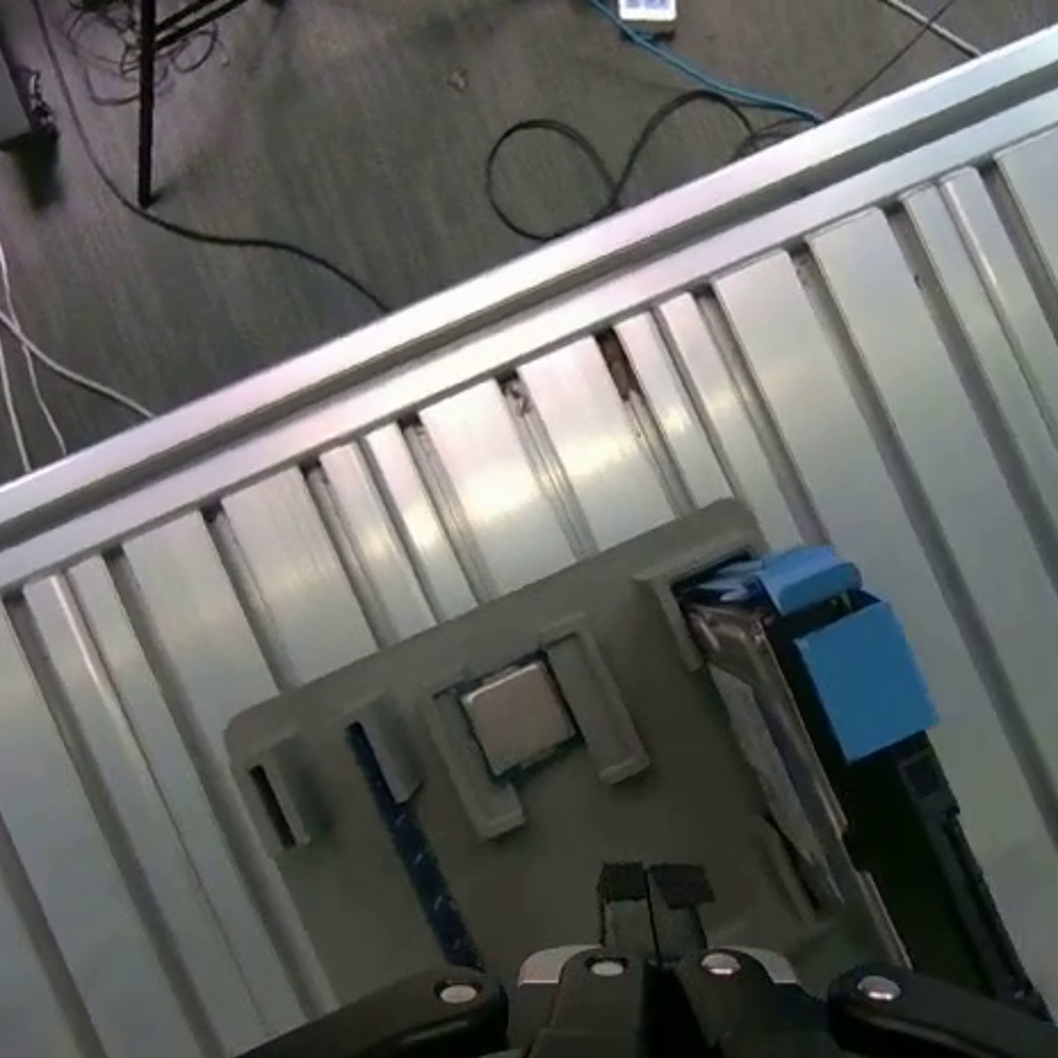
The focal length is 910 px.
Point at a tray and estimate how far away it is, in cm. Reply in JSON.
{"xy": [621, 593], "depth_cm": 32.7}
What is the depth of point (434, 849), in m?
0.325
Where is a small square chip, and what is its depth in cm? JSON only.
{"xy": [521, 719], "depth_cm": 31.7}
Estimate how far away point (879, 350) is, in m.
0.342
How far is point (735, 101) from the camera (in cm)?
120.4
